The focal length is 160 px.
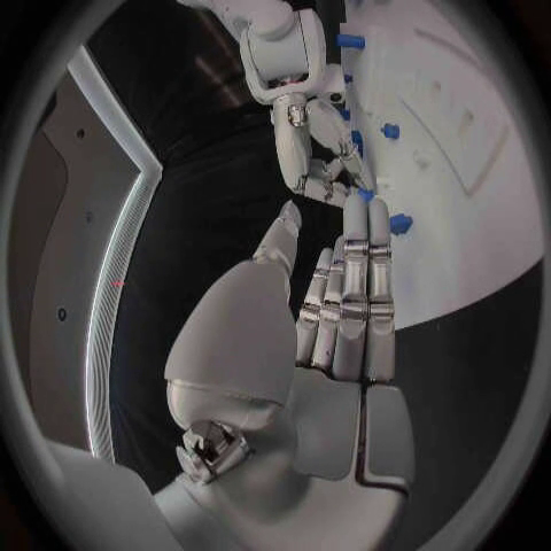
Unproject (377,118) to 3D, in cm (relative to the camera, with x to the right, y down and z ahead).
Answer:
(14.1, -17.8, 15.6)

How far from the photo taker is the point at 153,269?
3.373ft

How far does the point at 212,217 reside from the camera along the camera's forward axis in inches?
39.88

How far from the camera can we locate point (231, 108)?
3.540 feet

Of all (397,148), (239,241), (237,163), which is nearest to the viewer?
(397,148)

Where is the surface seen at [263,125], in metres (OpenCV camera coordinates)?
(-0.136, -1.103, 1.209)

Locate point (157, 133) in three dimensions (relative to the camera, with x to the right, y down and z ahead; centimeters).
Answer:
(-135.1, -126.9, 118.6)

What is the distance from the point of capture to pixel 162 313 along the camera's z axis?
87.3 cm

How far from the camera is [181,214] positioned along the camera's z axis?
1.138 meters

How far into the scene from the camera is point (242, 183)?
1.035m

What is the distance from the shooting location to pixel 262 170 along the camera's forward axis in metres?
1.018

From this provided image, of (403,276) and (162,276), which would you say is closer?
(403,276)

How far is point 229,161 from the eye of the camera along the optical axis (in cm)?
117.1

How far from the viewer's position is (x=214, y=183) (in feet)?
3.731

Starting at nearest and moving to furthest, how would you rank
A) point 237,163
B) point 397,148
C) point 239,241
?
1. point 397,148
2. point 239,241
3. point 237,163

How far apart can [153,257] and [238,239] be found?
2.718 ft

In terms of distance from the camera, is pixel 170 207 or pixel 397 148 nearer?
pixel 397 148

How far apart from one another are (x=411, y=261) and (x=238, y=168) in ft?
4.105

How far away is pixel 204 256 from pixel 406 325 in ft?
3.295

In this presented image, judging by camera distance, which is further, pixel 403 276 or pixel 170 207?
pixel 170 207

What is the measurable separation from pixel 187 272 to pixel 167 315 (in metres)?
0.268

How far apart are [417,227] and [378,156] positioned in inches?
4.59

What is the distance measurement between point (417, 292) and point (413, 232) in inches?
2.10
